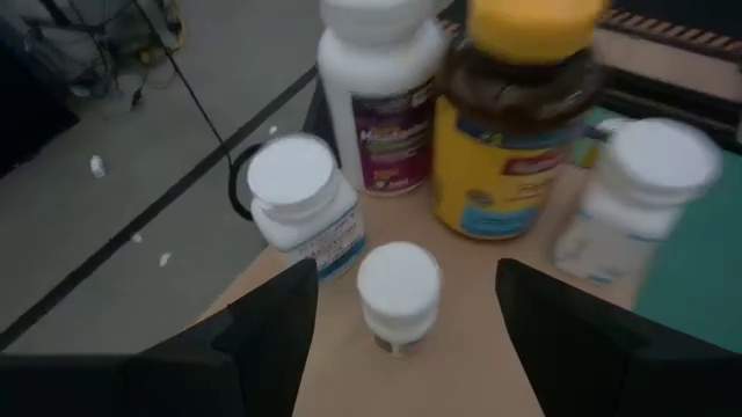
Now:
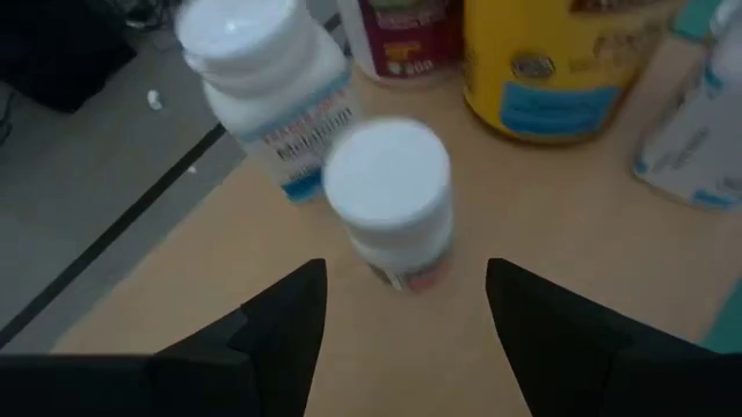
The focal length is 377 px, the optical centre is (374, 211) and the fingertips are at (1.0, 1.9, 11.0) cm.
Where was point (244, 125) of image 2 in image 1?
[286, 242]
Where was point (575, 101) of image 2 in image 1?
[508, 217]
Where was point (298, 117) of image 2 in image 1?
[322, 234]
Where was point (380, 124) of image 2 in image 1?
[390, 246]
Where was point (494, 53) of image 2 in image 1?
[455, 188]
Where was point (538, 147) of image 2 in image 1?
[487, 242]
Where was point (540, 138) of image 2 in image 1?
[488, 237]
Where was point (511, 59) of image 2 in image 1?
[467, 193]
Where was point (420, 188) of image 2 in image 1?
[423, 291]
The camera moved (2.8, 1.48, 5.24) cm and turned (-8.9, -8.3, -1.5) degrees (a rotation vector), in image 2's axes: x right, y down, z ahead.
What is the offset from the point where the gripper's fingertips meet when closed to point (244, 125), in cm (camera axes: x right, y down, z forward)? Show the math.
Same point in image 1: (286, 242)
Lens distortion: small
Without the rotation = (286, 242) rotated by (8.9, 8.3, 1.5) degrees = (342, 182)
Parallax in x = 342 - 244 = 98 px
Pixels from centre = 342 - 374 = -32 px
Depth = (focal length * move right - pixels from centre * move ahead) / parallax = (377 * 2.8 - (-32) * 5.24) / 98 = (1055.6 - (-167.68)) / 98 = 1223.28 / 98 = 12.5 cm
Right of the camera = (x - centre x) * depth / focal length = (244 - 374) * 12.5 / 377 = -4.3 cm
Down from the camera = (y - centre y) * depth / focal length = (125 - 211) * 12.5 / 377 = -2.9 cm
From the fingertips = (right, down, depth) - fingertips = (-4.3, -2.9, 12.5) - (1.0, 1.9, 11.0) = (-5.3, -4.8, 1.5) cm
Between the fingers? no
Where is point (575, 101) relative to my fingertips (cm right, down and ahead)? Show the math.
Same point in image 1: (508, 217)
Lens distortion: small
Without the rotation = (508, 217) rotated by (8.9, 8.3, 1.5) degrees = (576, 161)
Parallax in y = 161 - 101 = 60 px
Pixels from centre = 161 - 211 = -50 px
Depth = (focal length * move down - pixels from centre * move ahead) / parallax = (377 * 1.48 - (-50) * 5.24) / 60 = (557.96 - (-262)) / 60 = 819.96 / 60 = 13.7 cm
Right of the camera = (x - centre x) * depth / focal length = (575 - 374) * 13.7 / 377 = 7.3 cm
Down from the camera = (y - centre y) * depth / focal length = (101 - 211) * 13.7 / 377 = -4.0 cm
From the fingertips = (right, down, depth) - fingertips = (7.3, -4.0, 13.7) - (1.0, 1.9, 11.0) = (6.3, -5.9, 2.7) cm
Between the fingers? no
